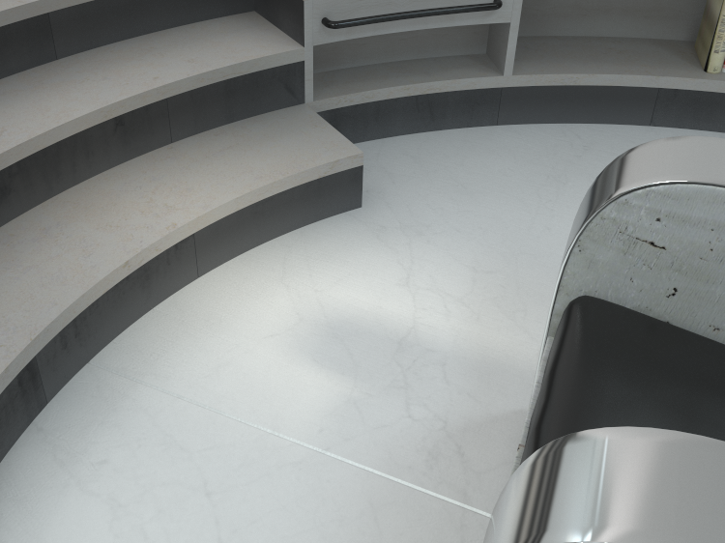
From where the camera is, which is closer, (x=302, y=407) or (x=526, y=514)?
(x=526, y=514)

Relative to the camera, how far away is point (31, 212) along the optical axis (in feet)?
6.65

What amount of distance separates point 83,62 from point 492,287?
4.17 feet

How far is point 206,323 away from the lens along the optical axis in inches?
78.1

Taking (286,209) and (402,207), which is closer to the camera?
(286,209)

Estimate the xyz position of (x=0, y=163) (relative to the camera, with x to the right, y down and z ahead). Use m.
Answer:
(-0.83, -0.25, 1.91)

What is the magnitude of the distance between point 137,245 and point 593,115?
163 cm

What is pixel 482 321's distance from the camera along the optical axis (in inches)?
79.6

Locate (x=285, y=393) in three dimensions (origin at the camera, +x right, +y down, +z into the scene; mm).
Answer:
(-163, 258, 1805)

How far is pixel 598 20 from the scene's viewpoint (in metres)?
2.99

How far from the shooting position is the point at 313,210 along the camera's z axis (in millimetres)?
2314

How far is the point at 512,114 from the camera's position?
282cm

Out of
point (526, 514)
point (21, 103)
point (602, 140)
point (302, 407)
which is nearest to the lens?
point (526, 514)

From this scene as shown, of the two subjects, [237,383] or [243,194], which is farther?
[243,194]

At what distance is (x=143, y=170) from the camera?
2.20 meters

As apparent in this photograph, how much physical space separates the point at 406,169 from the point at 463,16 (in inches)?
19.2

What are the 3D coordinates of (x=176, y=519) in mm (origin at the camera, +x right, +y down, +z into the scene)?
(-337, 449, 1537)

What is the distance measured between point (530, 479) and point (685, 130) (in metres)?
2.23

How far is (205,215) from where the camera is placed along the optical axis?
6.72 feet

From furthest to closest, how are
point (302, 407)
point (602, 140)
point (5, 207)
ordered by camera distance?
1. point (602, 140)
2. point (5, 207)
3. point (302, 407)

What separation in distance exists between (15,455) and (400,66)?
1.73 metres

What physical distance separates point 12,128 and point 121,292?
499mm

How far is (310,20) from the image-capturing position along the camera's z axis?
2.41m
